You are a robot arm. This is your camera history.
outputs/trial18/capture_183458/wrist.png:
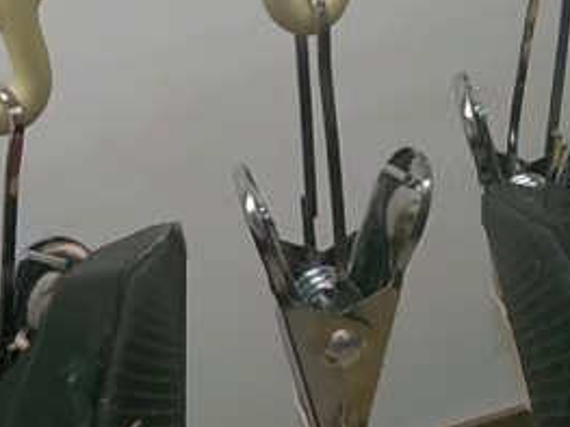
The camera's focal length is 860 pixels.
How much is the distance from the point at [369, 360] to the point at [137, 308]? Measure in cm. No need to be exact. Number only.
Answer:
9
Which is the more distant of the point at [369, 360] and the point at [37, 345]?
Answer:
point at [369, 360]
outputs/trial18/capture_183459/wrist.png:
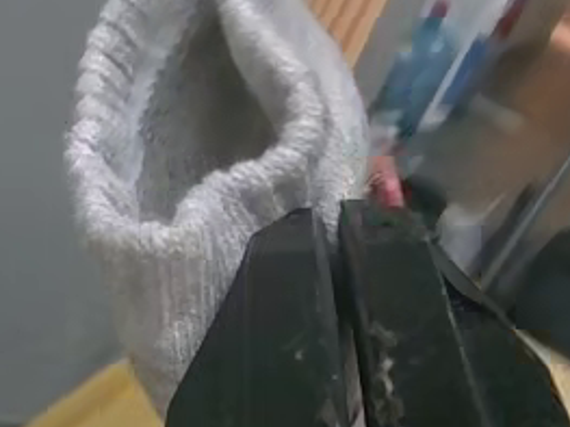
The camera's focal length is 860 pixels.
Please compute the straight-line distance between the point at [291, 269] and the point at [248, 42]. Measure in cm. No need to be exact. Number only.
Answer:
4
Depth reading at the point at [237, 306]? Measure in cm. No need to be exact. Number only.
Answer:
8
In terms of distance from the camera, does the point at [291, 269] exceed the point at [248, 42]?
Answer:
No.
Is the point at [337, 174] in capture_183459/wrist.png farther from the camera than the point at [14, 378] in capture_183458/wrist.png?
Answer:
Yes.
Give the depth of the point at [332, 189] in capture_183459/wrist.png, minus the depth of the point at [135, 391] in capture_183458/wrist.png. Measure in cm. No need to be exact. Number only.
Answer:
2
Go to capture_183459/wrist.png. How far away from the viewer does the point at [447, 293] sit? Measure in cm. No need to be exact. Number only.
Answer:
8
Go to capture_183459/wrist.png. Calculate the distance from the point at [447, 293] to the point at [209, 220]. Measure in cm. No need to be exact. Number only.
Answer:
3
